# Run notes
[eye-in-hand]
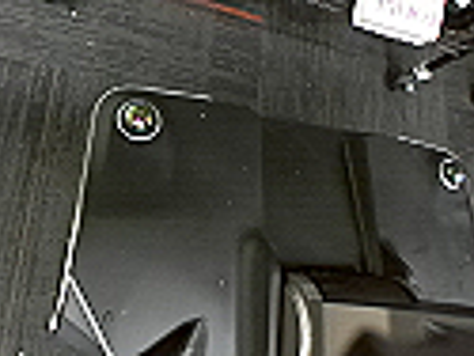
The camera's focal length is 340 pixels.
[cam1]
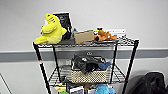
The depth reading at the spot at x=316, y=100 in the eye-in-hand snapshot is 89 cm.
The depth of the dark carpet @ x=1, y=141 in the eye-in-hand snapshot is 63 cm.
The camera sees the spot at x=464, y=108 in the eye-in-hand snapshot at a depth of 108 cm.
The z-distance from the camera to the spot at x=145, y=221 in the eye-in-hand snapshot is 41 cm.
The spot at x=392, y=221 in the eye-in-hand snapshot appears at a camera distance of 53 cm.
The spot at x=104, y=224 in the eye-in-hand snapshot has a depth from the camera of 39 cm.
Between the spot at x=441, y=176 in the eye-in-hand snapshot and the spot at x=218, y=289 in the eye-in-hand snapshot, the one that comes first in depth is the spot at x=218, y=289 in the eye-in-hand snapshot.
